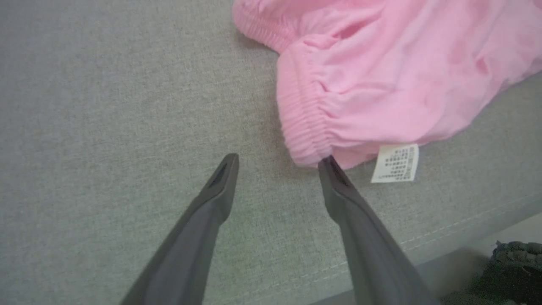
viewer distance to pixel (266, 15): 144 millimetres.
pixel (220, 109) distance from lens: 148 millimetres.
pixel (344, 46) observed depth: 118 millimetres.
pixel (238, 31) depth from viewpoint: 169 millimetres.
additional distance pixel (41, 44) beyond pixel (321, 156): 61 millimetres.
depth at pixel (181, 71): 156 millimetres.
pixel (181, 71)–pixel (344, 46) distance: 116 millimetres.
estimated 3D distance, pixel (220, 109) to pixel (238, 31): 71 millimetres.
